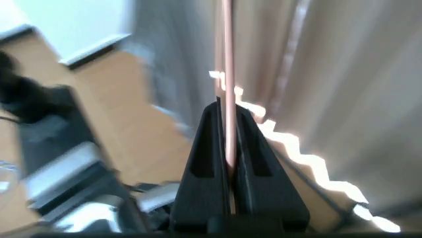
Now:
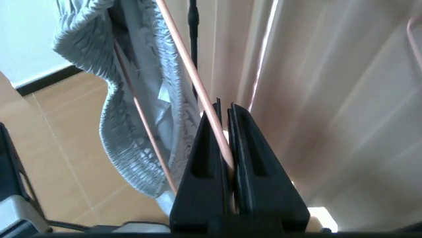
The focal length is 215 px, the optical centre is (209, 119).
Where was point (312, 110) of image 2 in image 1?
[350, 82]
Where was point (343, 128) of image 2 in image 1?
[383, 100]
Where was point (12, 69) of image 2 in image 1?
[62, 46]
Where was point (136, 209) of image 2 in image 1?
[172, 174]
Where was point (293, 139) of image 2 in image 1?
[327, 113]
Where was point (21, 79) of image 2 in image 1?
[70, 53]
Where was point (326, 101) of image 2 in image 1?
[366, 72]
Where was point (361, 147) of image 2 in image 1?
[402, 121]
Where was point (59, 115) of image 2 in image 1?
[102, 89]
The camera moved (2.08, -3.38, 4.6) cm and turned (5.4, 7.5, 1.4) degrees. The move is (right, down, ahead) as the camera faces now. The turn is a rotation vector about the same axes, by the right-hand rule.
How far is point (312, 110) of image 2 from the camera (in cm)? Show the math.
In image 1: (350, 82)
Lens distortion: small
With the camera's turn undone = (350, 82) rotated by (-5.4, -7.5, -1.4) degrees = (311, 102)
Parallax in y = 102 - 110 = -8 px, too small to triangulate
Depth by eye ~ 71.4 cm
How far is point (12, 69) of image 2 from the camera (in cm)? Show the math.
In image 1: (62, 46)
Lens distortion: small
With the camera's turn undone = (62, 46) rotated by (-5.4, -7.5, -1.4) degrees = (20, 66)
Parallax in x = 20 - 12 = 8 px, too small to triangulate
Depth by eye ~ 155.1 cm
